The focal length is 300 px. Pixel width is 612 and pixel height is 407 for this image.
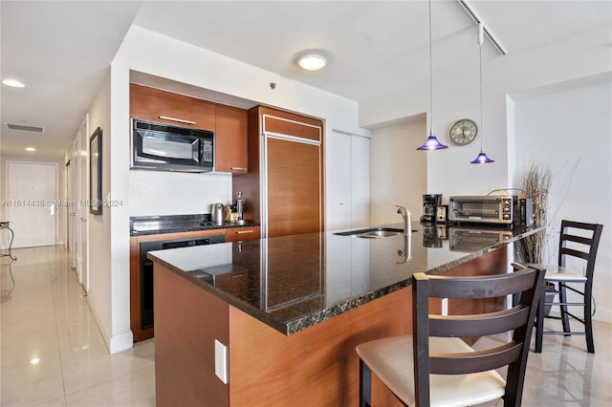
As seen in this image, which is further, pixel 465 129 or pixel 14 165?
pixel 14 165

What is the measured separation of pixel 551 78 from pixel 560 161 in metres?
0.80

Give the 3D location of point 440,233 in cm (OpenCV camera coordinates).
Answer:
(98, 22, 220)

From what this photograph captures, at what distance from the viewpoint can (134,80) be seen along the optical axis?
2.57m

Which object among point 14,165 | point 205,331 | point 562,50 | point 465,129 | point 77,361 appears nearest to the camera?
point 205,331

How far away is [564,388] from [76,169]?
230 inches

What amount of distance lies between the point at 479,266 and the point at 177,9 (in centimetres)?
291

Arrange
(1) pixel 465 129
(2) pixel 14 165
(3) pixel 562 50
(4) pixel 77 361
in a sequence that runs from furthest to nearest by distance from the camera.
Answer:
(2) pixel 14 165, (1) pixel 465 129, (3) pixel 562 50, (4) pixel 77 361

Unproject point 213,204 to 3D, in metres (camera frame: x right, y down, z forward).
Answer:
(-1.07, 0.02, 3.50)

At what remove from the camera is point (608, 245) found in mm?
2748

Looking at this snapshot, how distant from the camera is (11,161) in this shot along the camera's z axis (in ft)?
22.2

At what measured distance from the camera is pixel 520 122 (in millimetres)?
3199

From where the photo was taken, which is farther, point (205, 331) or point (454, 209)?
point (454, 209)

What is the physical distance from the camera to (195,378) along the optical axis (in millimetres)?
1078

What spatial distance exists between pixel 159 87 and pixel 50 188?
6.66m

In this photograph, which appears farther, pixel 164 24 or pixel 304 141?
pixel 304 141

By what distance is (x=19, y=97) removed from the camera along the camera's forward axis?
301 centimetres

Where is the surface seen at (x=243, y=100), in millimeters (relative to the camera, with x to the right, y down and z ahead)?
(-647, -1062, 3121)

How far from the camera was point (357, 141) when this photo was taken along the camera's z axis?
444 centimetres

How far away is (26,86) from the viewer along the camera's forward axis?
2.72 m

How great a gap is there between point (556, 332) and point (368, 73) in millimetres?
2886

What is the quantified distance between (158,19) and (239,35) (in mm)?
610

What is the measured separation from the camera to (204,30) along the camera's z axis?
7.97ft
